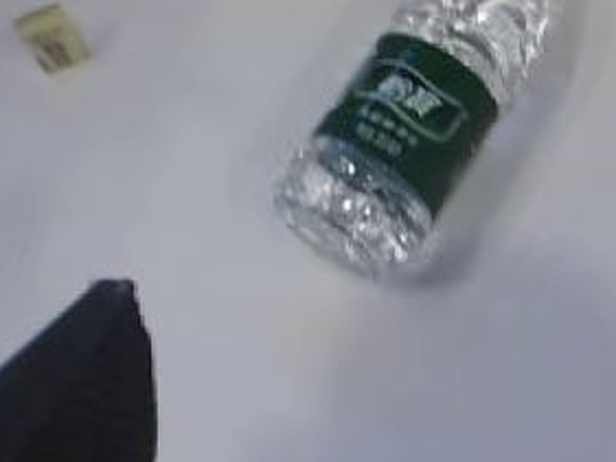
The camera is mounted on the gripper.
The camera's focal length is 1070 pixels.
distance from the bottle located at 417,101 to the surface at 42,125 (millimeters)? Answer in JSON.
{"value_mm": 201}

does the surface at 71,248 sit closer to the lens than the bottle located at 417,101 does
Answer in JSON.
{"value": false}

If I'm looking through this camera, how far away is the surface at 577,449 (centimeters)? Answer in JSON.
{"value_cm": 39.6}

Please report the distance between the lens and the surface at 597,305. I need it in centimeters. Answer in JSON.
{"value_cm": 41.5}

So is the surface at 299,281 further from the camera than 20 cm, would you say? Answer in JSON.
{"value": true}

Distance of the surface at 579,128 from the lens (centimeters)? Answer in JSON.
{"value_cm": 44.9}

